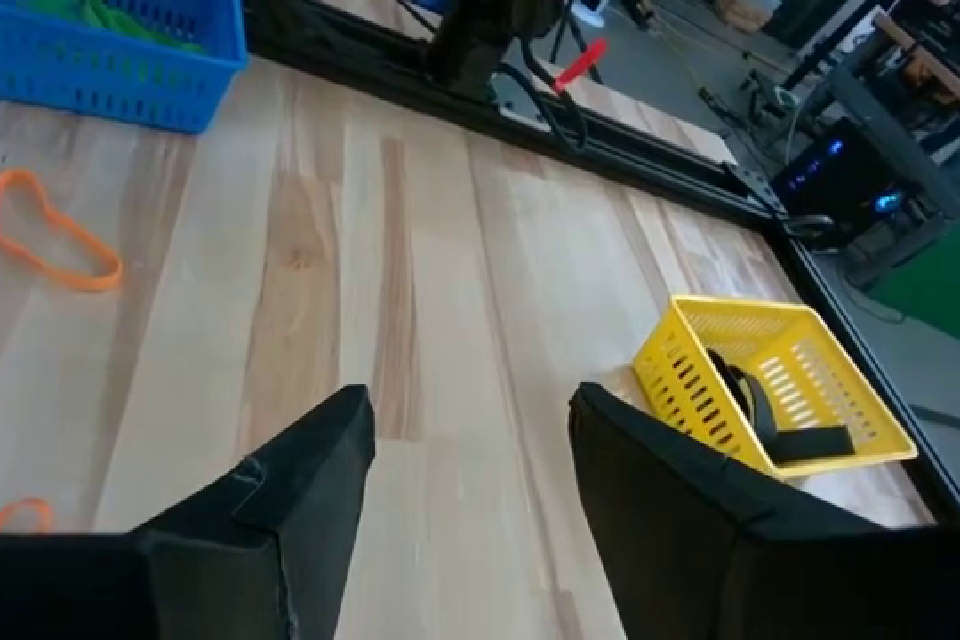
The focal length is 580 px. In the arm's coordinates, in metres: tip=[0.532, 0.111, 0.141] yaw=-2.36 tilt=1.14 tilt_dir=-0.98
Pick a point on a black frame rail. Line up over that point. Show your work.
Black frame rail: at (315, 38)
Going straight down, the gripper lands at: (302, 617)
Gap right in the picture ≈ -0.055 m, after correcting for the viewing angle (in raw pixels, the point is right of the landing spot)
Gap up in the picture ≈ 0.362 m
Picture right, in the arm's axes = (cos(yaw), sin(yaw)) = (cos(-2.36), sin(-2.36)) = (-0.710, -0.704)
Picture up, in the arm's axes = (-sin(yaw), cos(yaw)) = (0.704, -0.710)
Move = gap right × picture right + gap up × picture up = -0.055 × (-0.710, -0.704) + 0.362 × (0.704, -0.710) = (0.294, -0.218) m
New position = tip + move = (0.532, 0.111) + (0.294, -0.218) = (0.826, -0.107) m
Distance to move = √(0.294² + (-0.218)²) = 0.366 m
Lined up before moving (within 0.02 m)? 0.366 ≥ 0.02, so no
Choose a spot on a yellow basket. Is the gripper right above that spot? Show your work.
Yellow basket: at (770, 336)
Going straight down, the gripper lands at: (302, 617)
Gap right in the picture ≈ 0.299 m
Gap up in the picture ≈ 0.206 m
Picture right, in the arm's axes = (cos(yaw), sin(yaw)) = (cos(-2.36), sin(-2.36)) = (-0.710, -0.704)
Picture up, in the arm's axes = (-sin(yaw), cos(yaw)) = (0.704, -0.710)
Move = gap right × picture right + gap up × picture up = 0.299 × (-0.710, -0.704) + 0.206 × (0.704, -0.710) = (-0.067, -0.357) m
New position = tip + move = (0.532, 0.111) + (-0.067, -0.357) = (0.465, -0.246) m
Distance to move = √((-0.067)² + (-0.357)²) = 0.363 m
Lined up (within 0.02 m)? 0.363 ≥ 0.02, so no
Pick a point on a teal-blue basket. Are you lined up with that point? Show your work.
Teal-blue basket: at (4, 52)
Going straight down, the gripper lands at: (302, 617)
Gap right in the picture ≈ -0.183 m
Gap up in the picture ≈ 0.209 m
Picture right, in the arm's axes = (cos(yaw), sin(yaw)) = (cos(-2.36), sin(-2.36)) = (-0.710, -0.704)
Picture up, in the arm's axes = (-sin(yaw), cos(yaw)) = (0.704, -0.710)
Move = gap right × picture right + gap up × picture up = -0.183 × (-0.710, -0.704) + 0.209 × (0.704, -0.710) = (0.277, -0.020) m
New position = tip + move = (0.532, 0.111) + (0.277, -0.020) = (0.809, 0.091) m
Distance to move = √(0.277² + (-0.020)²) = 0.278 m
Lined up (within 0.02 m)? 0.278 ≥ 0.02, so no
